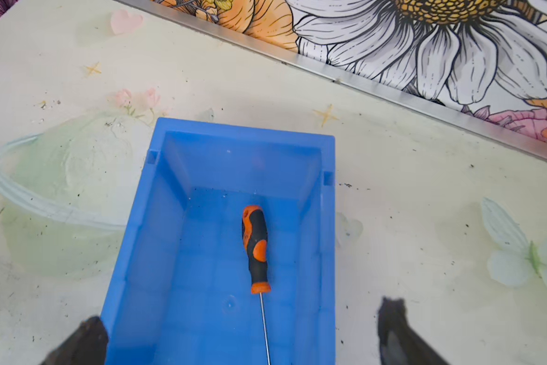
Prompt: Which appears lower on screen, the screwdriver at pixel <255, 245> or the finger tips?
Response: The finger tips are lower in the photo.

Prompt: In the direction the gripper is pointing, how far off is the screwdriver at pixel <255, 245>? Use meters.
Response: Approx. 0.176 meters.

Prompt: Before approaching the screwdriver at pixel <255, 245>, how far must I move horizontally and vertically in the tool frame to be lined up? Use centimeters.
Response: You'd move 1.5 centimeters to the right and 12.9 centimeters down.

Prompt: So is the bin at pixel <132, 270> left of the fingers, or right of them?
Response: From what I can see, left.

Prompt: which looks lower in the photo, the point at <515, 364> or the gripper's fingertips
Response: In the photo, the point at <515, 364> appears lower than the gripper's fingertips.

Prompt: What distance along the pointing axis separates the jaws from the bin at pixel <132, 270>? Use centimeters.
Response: About 10.3 centimeters, forward only.

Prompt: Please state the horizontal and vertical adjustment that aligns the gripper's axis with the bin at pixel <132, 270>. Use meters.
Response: The in-plane displacement from the gripper axis to the bin at pixel <132, 270> amounts to 0.076 meters to the left and 0.083 meters down.

